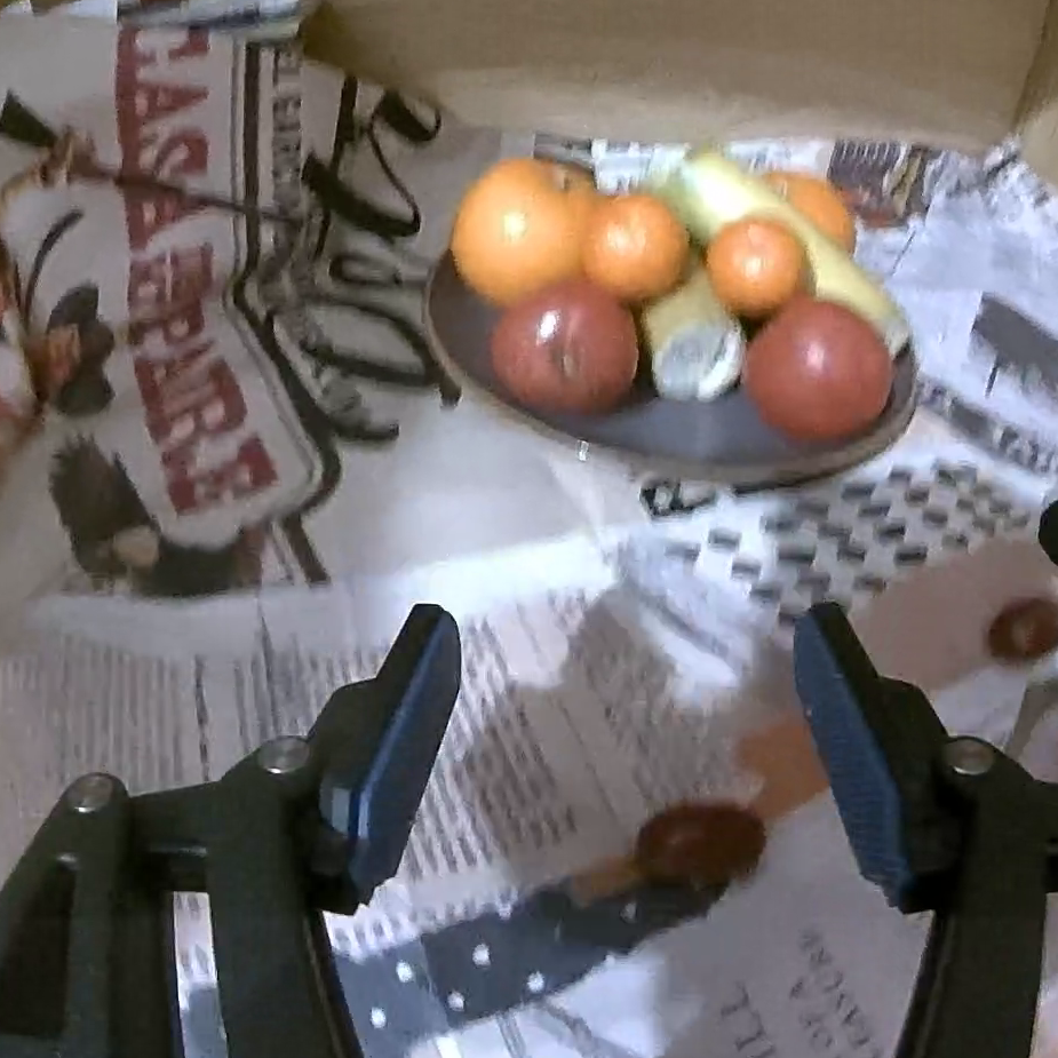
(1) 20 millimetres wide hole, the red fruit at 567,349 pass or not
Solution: No.
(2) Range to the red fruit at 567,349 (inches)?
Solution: ~8.3 inches.
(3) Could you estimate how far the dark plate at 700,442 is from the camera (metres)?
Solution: ~0.228 metres.
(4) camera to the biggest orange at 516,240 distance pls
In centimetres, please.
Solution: ~23.8 centimetres.
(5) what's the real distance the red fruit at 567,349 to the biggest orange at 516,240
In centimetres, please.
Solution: ~5.5 centimetres.
